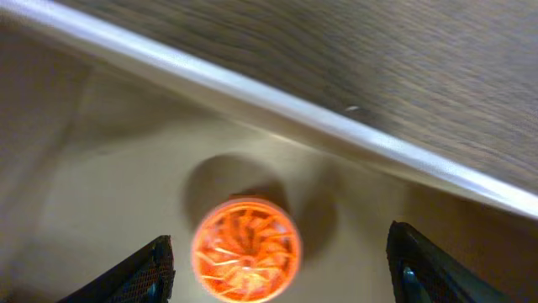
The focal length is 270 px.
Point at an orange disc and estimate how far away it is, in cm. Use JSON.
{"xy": [245, 249], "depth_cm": 13.4}
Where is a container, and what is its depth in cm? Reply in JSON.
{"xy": [93, 185], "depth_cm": 15.0}
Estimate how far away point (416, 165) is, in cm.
15.9
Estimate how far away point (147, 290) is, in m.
0.08
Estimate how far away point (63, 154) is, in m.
0.15
